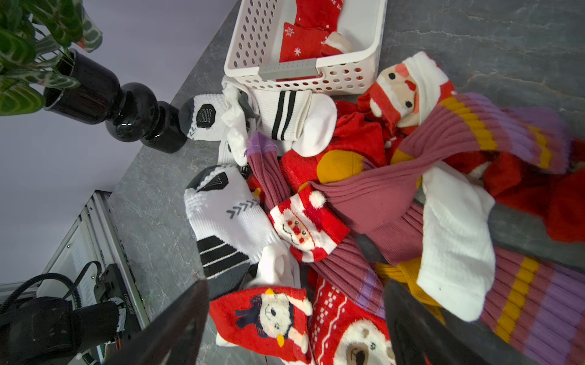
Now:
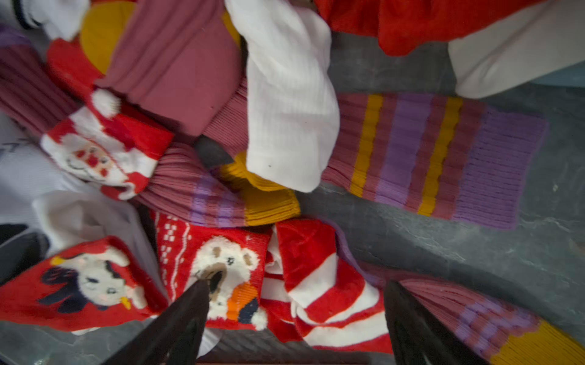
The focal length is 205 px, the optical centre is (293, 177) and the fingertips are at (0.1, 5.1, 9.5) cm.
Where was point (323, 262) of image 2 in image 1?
out of view
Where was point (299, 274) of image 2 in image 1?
out of view
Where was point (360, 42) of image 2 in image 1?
[516, 212]
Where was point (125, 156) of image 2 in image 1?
[317, 234]
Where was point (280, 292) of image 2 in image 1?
out of view
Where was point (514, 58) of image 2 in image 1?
out of view
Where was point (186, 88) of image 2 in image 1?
[372, 206]
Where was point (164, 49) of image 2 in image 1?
[373, 185]
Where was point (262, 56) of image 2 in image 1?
[438, 206]
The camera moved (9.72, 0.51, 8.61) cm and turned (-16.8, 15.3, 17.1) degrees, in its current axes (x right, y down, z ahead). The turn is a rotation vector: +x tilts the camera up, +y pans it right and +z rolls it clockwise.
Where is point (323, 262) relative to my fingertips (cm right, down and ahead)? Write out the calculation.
In image 1: out of view, so can't triangulate
Depth by eye ≈ 12.4 cm
Right of the camera ≈ 1.8 cm
Down from the camera ≈ 4.8 cm
Offset = (right, down, depth) − fingertips = (1.8, 4.8, 12.4) − (0.1, 5.1, 9.5) = (1.7, -0.3, 2.9) cm
Between the fingers? no
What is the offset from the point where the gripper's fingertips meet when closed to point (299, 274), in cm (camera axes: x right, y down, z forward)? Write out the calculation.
In image 1: out of view, so can't triangulate
Depth by eye ≈ 12.7 cm
Right of the camera ≈ 0.4 cm
Down from the camera ≈ 5.6 cm
Offset = (right, down, depth) − fingertips = (0.4, 5.6, 12.7) − (0.1, 5.1, 9.5) = (0.3, 0.5, 3.2) cm
Between the fingers? no
